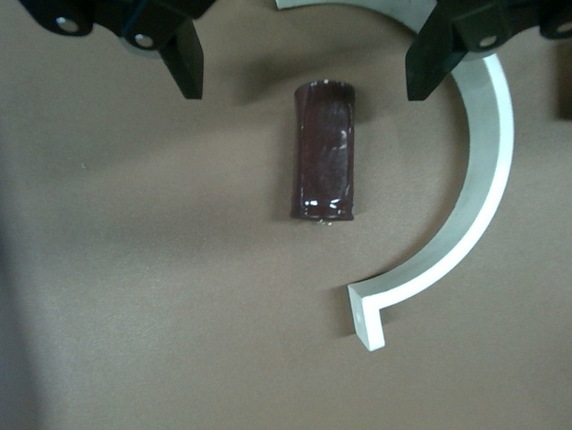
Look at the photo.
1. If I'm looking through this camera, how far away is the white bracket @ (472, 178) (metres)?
About 0.170 meters.
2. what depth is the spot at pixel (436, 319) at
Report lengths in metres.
About 0.175 meters.
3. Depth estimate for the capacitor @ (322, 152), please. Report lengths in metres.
About 0.158 meters.
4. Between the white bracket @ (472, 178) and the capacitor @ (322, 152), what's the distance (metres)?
About 0.077 meters.
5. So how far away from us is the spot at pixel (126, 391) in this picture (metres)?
About 0.172 meters.
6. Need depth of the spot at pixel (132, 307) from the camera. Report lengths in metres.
About 0.174 meters.
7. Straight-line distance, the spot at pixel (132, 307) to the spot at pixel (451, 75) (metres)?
About 0.204 meters.
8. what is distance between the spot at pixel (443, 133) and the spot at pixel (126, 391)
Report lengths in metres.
About 0.208 meters.
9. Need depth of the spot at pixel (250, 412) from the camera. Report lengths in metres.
About 0.172 meters.
